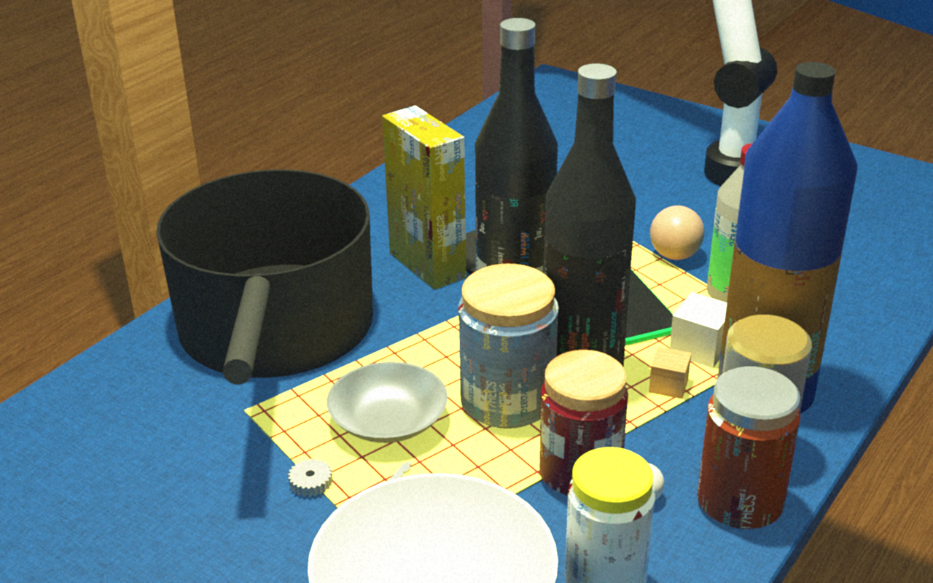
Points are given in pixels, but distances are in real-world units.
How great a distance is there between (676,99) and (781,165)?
0.70 meters

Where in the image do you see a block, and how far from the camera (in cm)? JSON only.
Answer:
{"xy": [670, 372], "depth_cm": 108.3}

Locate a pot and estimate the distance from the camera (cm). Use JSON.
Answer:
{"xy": [262, 242], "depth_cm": 127.1}

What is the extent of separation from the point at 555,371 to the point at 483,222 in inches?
8.75

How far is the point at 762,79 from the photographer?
53.27 inches

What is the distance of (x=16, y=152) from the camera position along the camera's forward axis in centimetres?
353.5

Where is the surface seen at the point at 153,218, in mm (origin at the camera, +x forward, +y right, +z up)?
(2307, -595, 138)

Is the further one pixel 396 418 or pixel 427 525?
pixel 396 418

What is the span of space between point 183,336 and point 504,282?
0.33 metres

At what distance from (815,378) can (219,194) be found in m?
0.60

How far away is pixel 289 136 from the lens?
11.813 ft

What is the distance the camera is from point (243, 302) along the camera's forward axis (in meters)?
1.02

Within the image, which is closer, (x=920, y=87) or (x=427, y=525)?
(x=427, y=525)

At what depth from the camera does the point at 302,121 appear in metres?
3.69

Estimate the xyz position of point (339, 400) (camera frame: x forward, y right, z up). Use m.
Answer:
(1.073, -0.112, -0.096)

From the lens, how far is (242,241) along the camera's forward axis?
126.2cm

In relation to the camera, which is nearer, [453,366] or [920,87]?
[453,366]

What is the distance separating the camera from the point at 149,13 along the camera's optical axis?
214.2 centimetres

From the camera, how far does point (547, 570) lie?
873mm
